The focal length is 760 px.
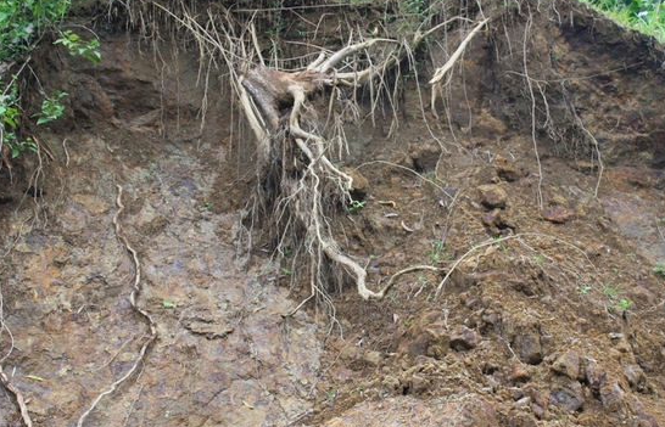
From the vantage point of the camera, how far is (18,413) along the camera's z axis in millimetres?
3669

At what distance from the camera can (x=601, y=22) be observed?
16.8 feet

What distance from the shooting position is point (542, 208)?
4.58 metres

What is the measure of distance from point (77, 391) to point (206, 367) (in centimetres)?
64

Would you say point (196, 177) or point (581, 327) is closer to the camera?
point (581, 327)

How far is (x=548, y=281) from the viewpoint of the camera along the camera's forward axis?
12.4 feet

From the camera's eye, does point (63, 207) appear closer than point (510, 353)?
No

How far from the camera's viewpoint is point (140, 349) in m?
4.00

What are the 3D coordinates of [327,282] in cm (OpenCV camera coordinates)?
(-3, 39, 428)

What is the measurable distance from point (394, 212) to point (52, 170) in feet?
6.81

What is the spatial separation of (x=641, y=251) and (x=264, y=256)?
7.35 ft

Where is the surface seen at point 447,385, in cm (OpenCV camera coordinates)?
(48, 72, 318)

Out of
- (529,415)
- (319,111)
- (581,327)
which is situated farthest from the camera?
(319,111)

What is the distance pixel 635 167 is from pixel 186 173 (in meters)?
2.92

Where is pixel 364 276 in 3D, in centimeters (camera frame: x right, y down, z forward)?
(17, 34, 407)

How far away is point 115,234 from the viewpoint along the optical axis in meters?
4.51

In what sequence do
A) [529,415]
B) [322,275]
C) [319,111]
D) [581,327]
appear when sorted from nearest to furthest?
[529,415]
[581,327]
[322,275]
[319,111]

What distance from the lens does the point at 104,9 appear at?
5028 mm

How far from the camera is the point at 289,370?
13.1ft

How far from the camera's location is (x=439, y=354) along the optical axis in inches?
135

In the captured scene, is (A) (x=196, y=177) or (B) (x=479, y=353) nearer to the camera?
(B) (x=479, y=353)

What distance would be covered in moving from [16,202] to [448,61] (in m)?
2.80

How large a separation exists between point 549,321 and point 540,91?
2044 mm
